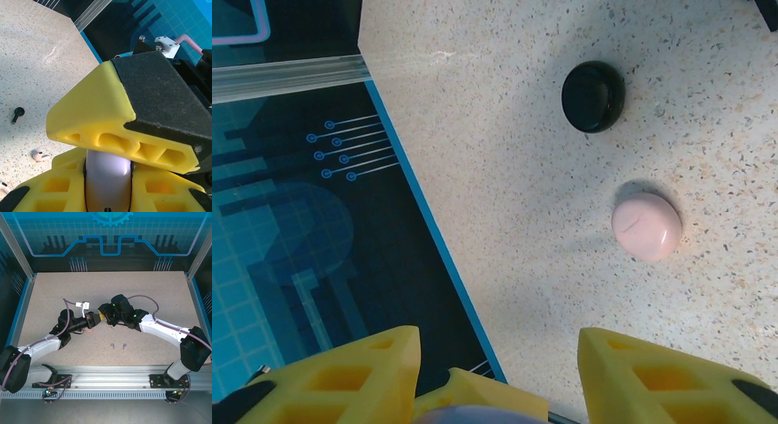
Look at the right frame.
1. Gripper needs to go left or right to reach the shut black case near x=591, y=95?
The answer is right.
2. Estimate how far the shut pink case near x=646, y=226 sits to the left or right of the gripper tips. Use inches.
Roughly 3.9 inches right.
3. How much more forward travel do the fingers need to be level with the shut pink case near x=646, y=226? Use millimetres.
About 139 millimetres along the axis.
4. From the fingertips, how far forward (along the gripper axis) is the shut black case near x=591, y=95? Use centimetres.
Something like 17.9 centimetres.
